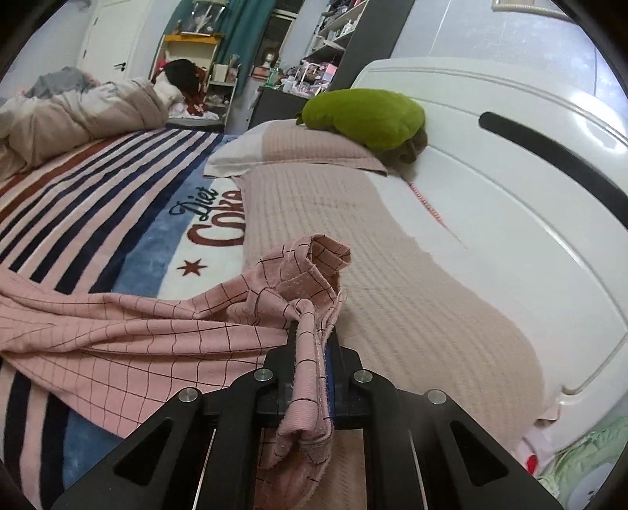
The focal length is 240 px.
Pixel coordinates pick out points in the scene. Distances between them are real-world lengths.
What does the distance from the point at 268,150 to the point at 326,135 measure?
6.17 inches

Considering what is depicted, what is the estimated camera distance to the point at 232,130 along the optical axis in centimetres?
231.9

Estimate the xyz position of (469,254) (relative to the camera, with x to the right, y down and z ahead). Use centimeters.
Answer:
(29.1, -2.2, 36.7)

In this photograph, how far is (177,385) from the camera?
131 mm

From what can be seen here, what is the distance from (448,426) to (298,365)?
57 millimetres

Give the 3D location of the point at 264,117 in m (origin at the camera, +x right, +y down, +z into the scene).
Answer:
(-0.230, -0.774, 1.073)

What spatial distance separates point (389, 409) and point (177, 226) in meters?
0.395

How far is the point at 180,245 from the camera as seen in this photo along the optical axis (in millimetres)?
322

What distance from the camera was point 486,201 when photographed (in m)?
0.380

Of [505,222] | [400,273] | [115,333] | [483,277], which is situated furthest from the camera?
[505,222]

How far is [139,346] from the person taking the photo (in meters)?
0.139

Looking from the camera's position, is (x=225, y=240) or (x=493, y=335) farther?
(x=225, y=240)

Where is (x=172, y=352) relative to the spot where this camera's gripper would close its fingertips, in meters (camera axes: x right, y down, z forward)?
(-0.095, 0.023, 0.011)

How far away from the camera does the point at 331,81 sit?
1027 millimetres

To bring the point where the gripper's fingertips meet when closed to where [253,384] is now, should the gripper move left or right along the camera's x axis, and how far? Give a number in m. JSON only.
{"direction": "left", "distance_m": 0.019}

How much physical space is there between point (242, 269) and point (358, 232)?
17.2cm

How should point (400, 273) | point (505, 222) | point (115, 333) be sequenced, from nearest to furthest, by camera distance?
point (115, 333), point (400, 273), point (505, 222)

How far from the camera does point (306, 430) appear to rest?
2.31 inches

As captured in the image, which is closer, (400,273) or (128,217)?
(400,273)

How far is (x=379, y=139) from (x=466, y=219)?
0.919ft

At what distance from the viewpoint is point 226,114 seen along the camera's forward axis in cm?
205.5

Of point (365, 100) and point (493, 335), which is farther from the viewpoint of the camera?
point (365, 100)

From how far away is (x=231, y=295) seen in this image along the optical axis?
176 millimetres

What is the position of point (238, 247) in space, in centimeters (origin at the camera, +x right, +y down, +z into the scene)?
(-10.6, -2.8, 35.4)

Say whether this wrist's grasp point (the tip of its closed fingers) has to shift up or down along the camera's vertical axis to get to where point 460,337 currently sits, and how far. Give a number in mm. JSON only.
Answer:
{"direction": "down", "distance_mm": 29}

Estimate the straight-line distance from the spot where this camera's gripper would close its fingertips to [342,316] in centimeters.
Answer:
8.3

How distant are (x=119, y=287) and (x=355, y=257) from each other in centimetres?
29.8
